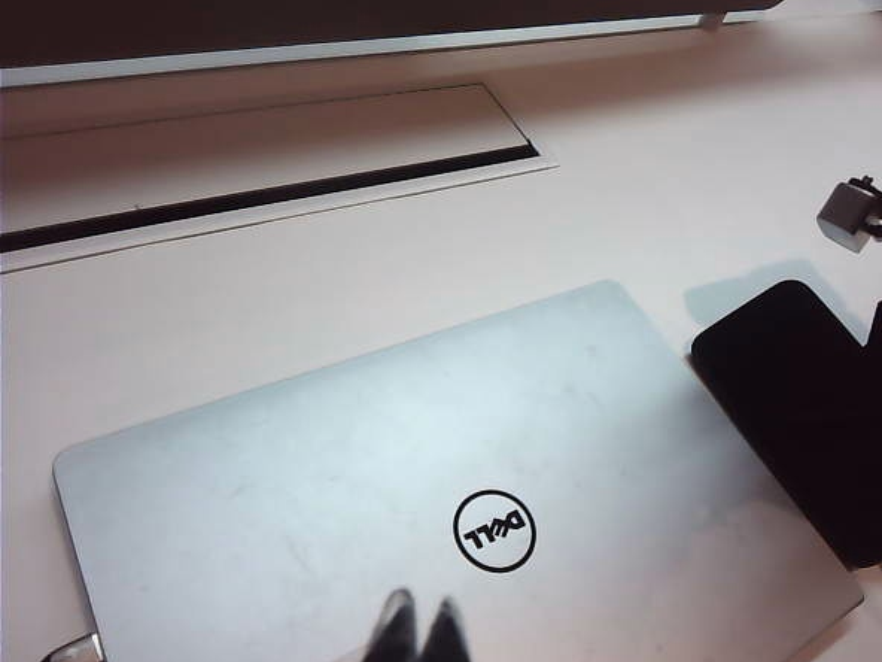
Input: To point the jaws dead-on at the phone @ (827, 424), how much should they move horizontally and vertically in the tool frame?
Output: 0.198m right / 0.139m down.
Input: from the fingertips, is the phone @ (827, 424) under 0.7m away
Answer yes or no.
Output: Yes.
